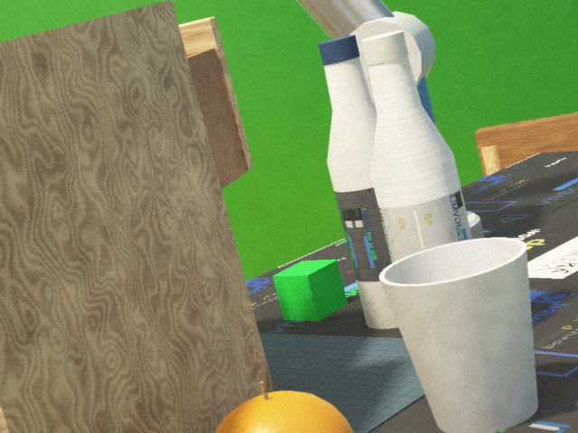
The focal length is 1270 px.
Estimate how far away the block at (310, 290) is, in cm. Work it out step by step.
Physical span: about 5.8 cm
Endpoints: (278, 298), (343, 282)
Apparent span = sqrt((343 - 278)^2 + (298 - 282)^2) = 67 px
Distance from the camera = focal length * physical span / apparent span = 1270 * 5.8 / 67 = 109.9 cm
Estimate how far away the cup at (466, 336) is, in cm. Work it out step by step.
Physical span: about 7.6 cm
Endpoints: (405, 341), (532, 332)
Apparent span = sqrt((532 - 405)^2 + (341 - 332)^2) = 127 px
Distance from the camera = focal length * physical span / apparent span = 1270 * 7.6 / 127 = 76.0 cm
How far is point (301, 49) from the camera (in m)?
4.191
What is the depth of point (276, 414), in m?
0.655
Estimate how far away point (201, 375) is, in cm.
74.7
